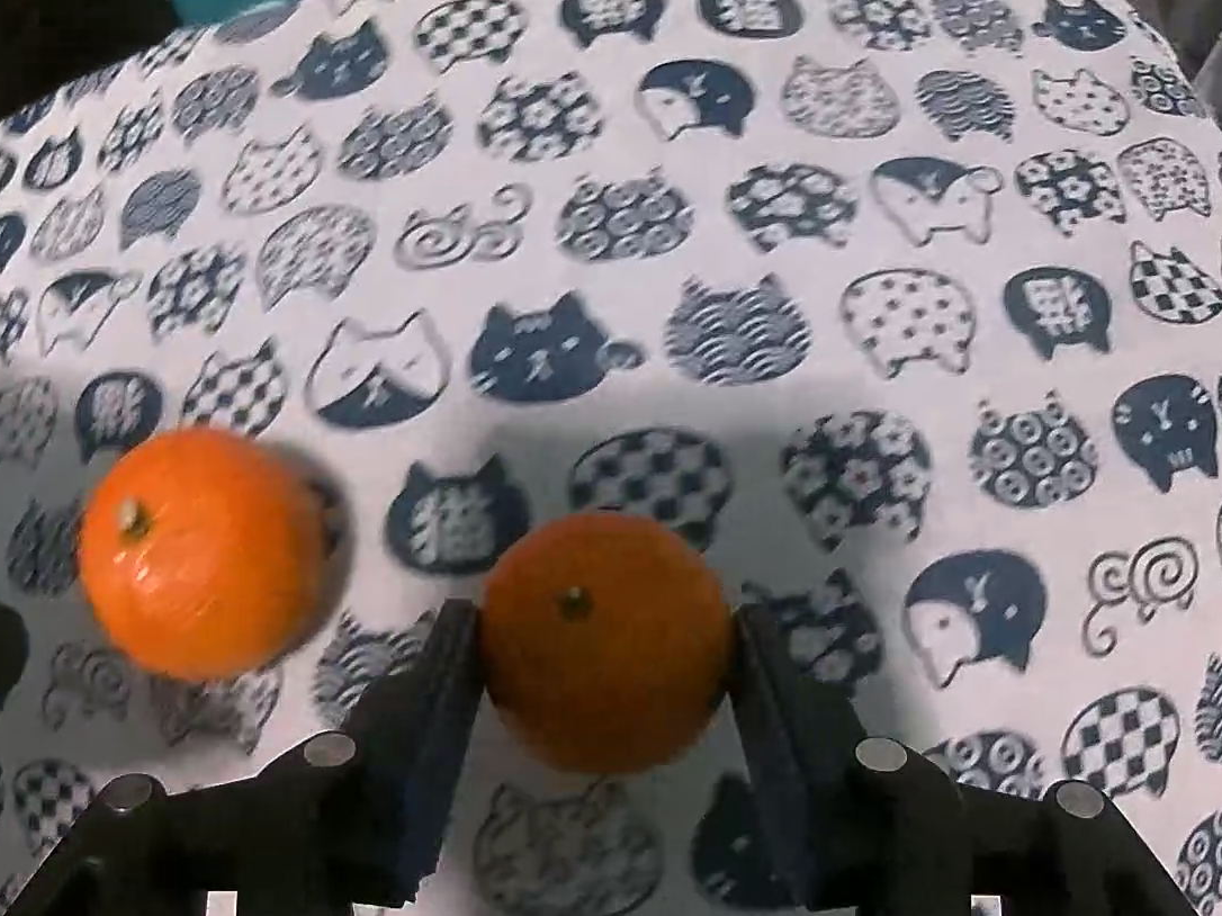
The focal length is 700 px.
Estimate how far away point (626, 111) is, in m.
0.214
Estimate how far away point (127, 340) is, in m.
0.199
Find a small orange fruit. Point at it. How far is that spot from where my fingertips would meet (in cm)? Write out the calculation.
Where the fingertips would meet: pixel (609, 640), depth: about 12.9 cm
Small orange fruit: pixel (605, 622), depth: about 9.8 cm
Ahead = object depth - fingertip depth = 9.8 - 12.9 = -3.1 cm
Right of the fingertips: about -0.1 cm
Down from the fingertips: about -1.2 cm
Straight-line distance = sqrt(ahead^2 + right^2 + down^2) = sqrt((-3.1)^2 + (-0.1)^2 + (-1.2)^2) = 3.3 cm
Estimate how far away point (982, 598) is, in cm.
15.6
